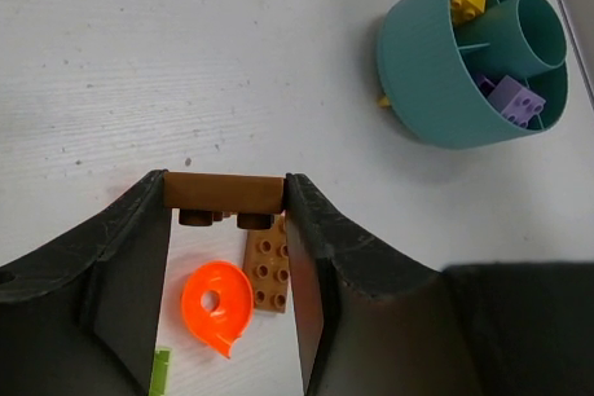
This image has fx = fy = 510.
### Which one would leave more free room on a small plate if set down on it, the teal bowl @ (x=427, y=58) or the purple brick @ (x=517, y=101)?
the purple brick

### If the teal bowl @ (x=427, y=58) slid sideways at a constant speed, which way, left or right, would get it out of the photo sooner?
right

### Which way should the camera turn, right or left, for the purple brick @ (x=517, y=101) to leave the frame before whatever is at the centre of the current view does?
left

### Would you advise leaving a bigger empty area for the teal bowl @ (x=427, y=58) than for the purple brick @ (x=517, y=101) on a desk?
yes

